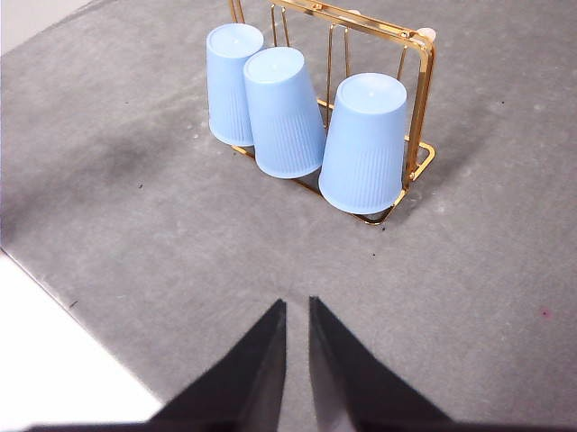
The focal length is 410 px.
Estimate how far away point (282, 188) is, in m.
0.474
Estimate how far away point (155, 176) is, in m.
0.514
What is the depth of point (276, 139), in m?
0.376
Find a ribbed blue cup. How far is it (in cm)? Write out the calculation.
Position in the image: (361, 173)
Opposite edges: (358, 213), (367, 73)
Span in pixels = sqrt((367 - 358)^2 + (213 - 73)^2) = 140 px
Real span: about 12.3 cm
Depth = focal length * real span / span in pixels = 410 * 12.3 / 140 = 36.0 cm
